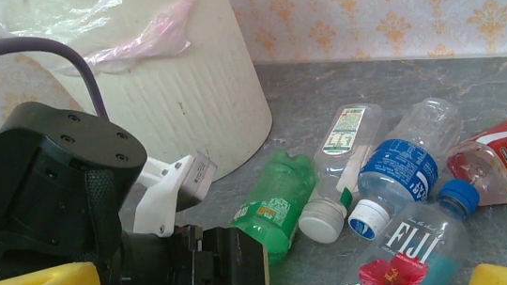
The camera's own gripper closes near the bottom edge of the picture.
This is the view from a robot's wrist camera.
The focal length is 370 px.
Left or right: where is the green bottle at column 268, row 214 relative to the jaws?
left
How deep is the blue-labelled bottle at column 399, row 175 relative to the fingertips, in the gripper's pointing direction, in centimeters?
~20.4 cm
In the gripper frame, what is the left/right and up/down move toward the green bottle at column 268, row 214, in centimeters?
left: 1.5 cm; down: 13.5 cm
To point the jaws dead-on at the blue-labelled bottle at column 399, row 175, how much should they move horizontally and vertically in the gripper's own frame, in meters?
right: 0.100 m; down: 0.091 m
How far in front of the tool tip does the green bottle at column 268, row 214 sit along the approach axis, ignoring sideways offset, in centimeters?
~20.7 cm
